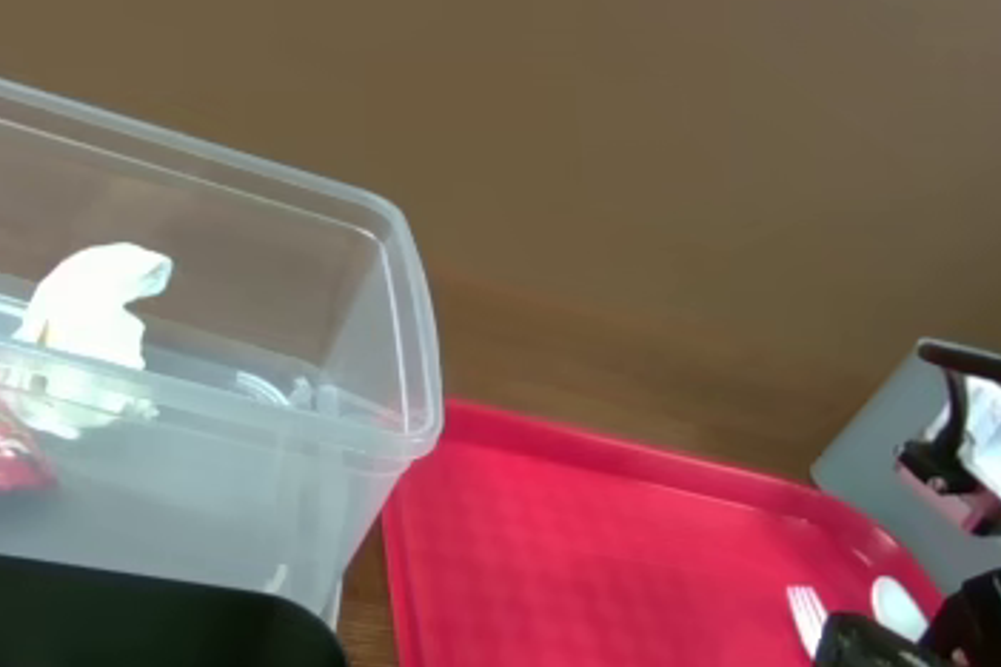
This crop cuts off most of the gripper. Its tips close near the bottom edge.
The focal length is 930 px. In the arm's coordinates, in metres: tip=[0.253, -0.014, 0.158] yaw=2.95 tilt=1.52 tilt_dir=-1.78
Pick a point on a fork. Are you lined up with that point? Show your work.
Fork: pixel (805, 602)
Where the gripper would land, going straight down: below the image
Offset right in the image ≈ 0.271 m
Offset up in the image ≈ 0.245 m
Image right, in the arm's axes = (cos(yaw), sin(yaw)) = (cos(2.95), sin(2.95)) = (-0.982, 0.190)
Image up, in the arm's axes = (-sin(yaw), cos(yaw)) = (-0.190, -0.982)
Move = offset right · image right + offset up · image up = 0.271 · (-0.982, 0.190) + 0.245 · (-0.190, -0.982) = (-0.313, -0.189) m
Target = tip + move = (0.253, -0.014) + (-0.313, -0.189) = (-0.060, -0.203) m
Distance to move = √((-0.313)² + (-0.189)²) = 0.366 m
Lined up (within 0.02 m)? 0.366 ≥ 0.02, so no
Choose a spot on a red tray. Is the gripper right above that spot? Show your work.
Red tray: pixel (597, 557)
Where the gripper would land, going straight down: below the image
Offset right in the image ≈ 0.167 m
Offset up in the image ≈ 0.246 m
Image right, in the arm's axes = (cos(yaw), sin(yaw)) = (cos(2.95), sin(2.95)) = (-0.982, 0.190)
Image up, in the arm's axes = (-sin(yaw), cos(yaw)) = (-0.190, -0.982)
Move = offset right · image right + offset up · image up = 0.167 · (-0.982, 0.190) + 0.246 · (-0.190, -0.982) = (-0.211, -0.210) m
Target = tip + move = (0.253, -0.014) + (-0.211, -0.210) = (0.042, -0.224) m
Distance to move = √((-0.211)² + (-0.210)²) = 0.298 m
Lined up (within 0.02 m)? 0.298 ≥ 0.02, so no
